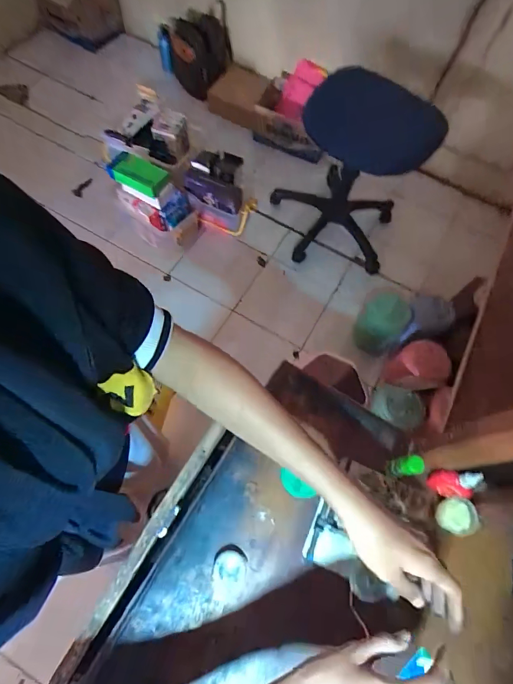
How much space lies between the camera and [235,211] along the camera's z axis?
1.361 metres

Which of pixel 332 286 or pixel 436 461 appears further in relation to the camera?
pixel 332 286

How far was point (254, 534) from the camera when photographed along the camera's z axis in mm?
460

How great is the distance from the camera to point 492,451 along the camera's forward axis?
0.370 m

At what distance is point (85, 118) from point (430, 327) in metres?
1.515

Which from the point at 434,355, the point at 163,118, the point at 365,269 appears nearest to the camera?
the point at 434,355

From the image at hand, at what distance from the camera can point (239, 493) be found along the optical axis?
480 millimetres

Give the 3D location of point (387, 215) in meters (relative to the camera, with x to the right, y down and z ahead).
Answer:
(0.547, -0.528, 1.598)

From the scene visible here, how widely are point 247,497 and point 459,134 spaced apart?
4.810 ft

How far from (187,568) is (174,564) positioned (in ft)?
0.052

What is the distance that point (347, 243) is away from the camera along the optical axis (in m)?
1.502

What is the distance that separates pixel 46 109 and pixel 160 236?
0.717m

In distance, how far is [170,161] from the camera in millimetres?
1352

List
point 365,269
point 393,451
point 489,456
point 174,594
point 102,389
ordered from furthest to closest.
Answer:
point 365,269 > point 393,451 > point 174,594 > point 489,456 > point 102,389

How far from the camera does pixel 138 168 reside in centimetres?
121.9

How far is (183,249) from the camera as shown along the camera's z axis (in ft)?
4.587

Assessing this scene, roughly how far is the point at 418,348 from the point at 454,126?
31.07 inches

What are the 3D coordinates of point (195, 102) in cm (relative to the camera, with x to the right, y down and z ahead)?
(-26.9, -105.6, 168.8)

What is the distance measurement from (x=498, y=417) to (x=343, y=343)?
1080 mm

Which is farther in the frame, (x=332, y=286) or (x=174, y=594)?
(x=332, y=286)

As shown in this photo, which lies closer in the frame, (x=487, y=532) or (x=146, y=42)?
(x=487, y=532)

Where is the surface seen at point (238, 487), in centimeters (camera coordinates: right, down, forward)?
(-2.3, 18.3, 48.2)

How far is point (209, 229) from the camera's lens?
4.748ft
